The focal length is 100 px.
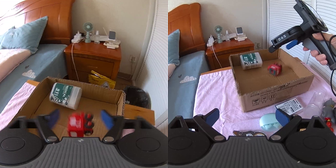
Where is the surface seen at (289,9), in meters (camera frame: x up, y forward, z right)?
(0.698, 0.652, 0.357)

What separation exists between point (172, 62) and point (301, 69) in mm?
944

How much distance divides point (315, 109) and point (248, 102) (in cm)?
18.3

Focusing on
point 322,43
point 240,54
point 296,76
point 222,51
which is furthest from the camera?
point 222,51

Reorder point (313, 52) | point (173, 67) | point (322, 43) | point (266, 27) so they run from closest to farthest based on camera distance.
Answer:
point (322, 43) → point (313, 52) → point (173, 67) → point (266, 27)

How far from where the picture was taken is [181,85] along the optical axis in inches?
19.34

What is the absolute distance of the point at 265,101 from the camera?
0.27 m

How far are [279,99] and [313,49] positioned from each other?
0.17 meters

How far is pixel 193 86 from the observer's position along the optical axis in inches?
19.27

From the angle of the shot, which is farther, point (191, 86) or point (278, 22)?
point (278, 22)

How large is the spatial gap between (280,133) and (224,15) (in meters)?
1.27

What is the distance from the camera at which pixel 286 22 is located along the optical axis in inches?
30.62

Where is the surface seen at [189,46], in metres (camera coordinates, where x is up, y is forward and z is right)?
(0.417, 0.839, -0.676)

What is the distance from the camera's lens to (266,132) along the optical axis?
8.81 inches

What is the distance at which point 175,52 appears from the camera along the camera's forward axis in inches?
25.97

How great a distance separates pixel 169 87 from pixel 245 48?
75.8cm

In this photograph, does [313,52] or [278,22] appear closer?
[313,52]

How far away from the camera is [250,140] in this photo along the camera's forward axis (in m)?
0.06

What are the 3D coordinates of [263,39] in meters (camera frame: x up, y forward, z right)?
(0.648, 1.298, 0.171)

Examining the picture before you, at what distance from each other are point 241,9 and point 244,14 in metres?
0.07

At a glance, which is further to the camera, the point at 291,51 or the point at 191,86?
the point at 291,51

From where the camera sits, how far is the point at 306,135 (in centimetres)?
5.5

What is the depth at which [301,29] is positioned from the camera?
0.564 ft
